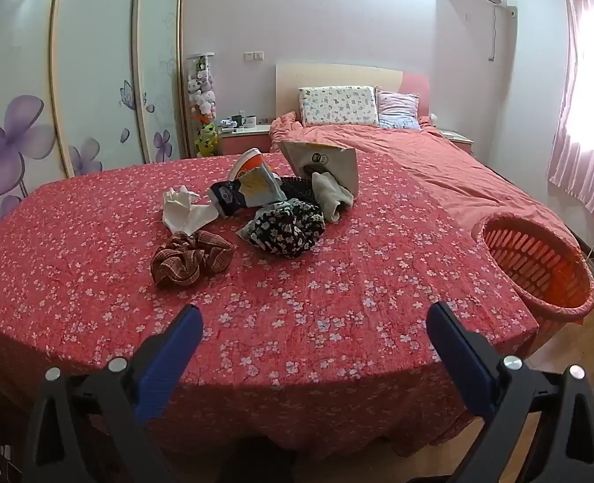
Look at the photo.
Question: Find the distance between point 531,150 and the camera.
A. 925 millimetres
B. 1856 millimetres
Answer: B.

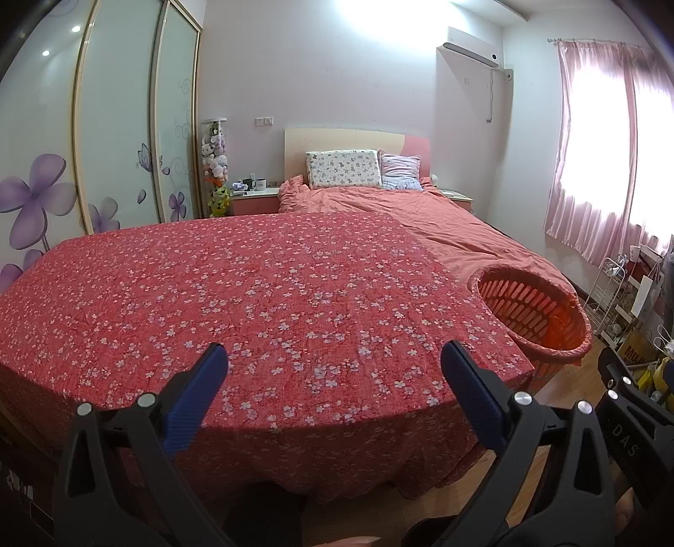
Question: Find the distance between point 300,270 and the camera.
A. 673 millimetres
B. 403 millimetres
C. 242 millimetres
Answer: B.

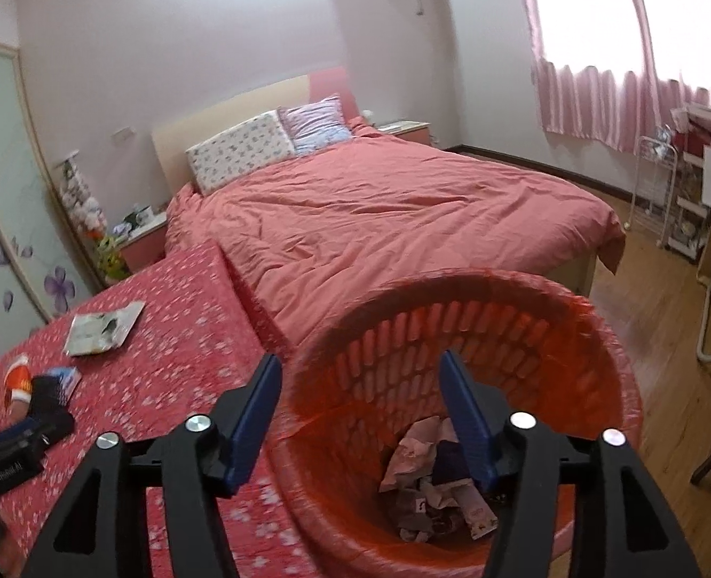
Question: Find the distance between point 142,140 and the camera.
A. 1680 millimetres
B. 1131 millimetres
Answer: A.

